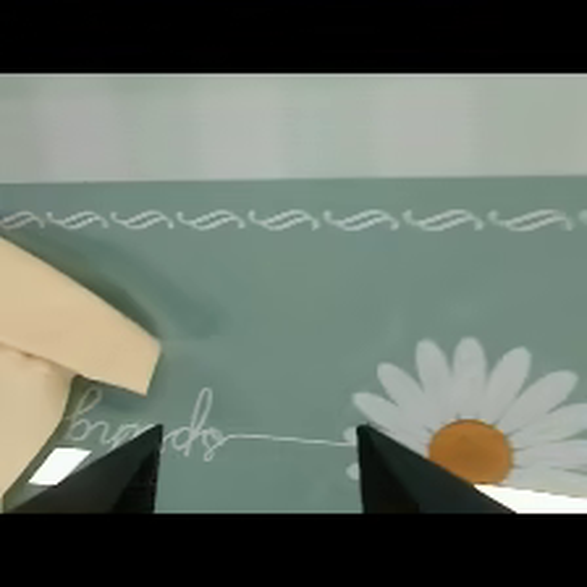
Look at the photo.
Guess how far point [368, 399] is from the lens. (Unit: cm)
About 29.7 cm

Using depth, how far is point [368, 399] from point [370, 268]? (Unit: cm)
About 6.6 cm

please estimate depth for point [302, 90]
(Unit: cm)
About 26.0 cm

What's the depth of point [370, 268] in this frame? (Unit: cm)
About 27.7 cm

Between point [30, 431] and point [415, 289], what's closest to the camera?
Point [415, 289]

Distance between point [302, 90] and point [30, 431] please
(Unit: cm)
About 22.9 cm

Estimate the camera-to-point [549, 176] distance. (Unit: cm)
About 24.9 cm

